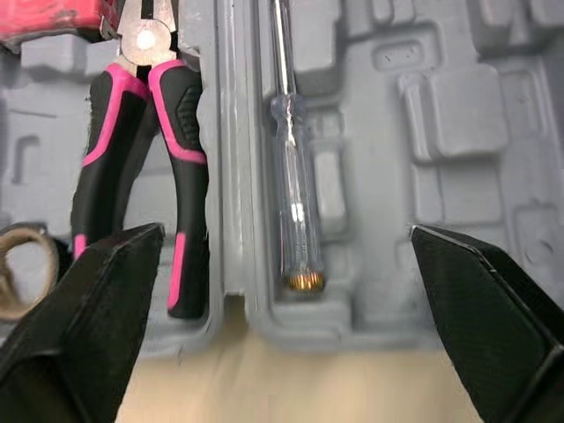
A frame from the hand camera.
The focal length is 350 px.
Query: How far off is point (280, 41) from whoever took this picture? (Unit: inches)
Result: 5.0 in
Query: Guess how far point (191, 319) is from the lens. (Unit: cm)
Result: 12.5 cm
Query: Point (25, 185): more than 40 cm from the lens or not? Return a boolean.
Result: false
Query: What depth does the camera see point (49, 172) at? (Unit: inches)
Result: 6.1 in
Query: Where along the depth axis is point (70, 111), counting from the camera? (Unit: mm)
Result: 158 mm
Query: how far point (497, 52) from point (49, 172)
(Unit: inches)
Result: 7.5 in
